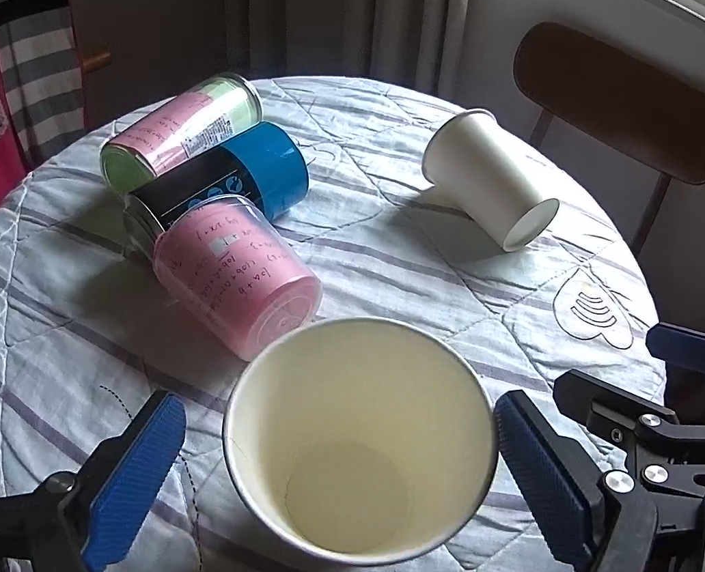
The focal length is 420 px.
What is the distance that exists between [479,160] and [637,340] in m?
0.16

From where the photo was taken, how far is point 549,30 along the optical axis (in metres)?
0.60

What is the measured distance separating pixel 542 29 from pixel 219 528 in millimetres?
837

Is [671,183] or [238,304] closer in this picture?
[238,304]

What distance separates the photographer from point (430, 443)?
0.441 ft

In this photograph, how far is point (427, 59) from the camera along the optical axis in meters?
0.78

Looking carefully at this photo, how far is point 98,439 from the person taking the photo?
16.9 centimetres

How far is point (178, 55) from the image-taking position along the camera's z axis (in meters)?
1.17

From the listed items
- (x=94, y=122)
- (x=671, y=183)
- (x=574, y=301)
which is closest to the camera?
(x=574, y=301)

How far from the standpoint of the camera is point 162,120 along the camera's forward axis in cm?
25.9

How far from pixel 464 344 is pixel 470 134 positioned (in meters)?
0.14

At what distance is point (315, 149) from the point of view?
0.35m

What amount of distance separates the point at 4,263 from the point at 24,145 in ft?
2.53

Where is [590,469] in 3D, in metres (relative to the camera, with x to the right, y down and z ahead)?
(0.052, 0.040, 0.074)

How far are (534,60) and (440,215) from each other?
0.57 metres

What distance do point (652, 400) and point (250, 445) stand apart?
23.6 centimetres

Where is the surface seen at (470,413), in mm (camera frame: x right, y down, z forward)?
(35, 38, 117)

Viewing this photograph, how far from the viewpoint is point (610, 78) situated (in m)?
0.58

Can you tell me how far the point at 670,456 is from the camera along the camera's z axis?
3.58 inches

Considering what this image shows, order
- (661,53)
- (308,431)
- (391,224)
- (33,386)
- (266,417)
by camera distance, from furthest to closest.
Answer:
1. (661,53)
2. (391,224)
3. (33,386)
4. (308,431)
5. (266,417)

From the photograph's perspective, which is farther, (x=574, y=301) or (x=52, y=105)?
(x=52, y=105)

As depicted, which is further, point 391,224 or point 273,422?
point 391,224

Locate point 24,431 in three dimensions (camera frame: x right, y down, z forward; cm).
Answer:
(-17.2, 7.8, 16.2)
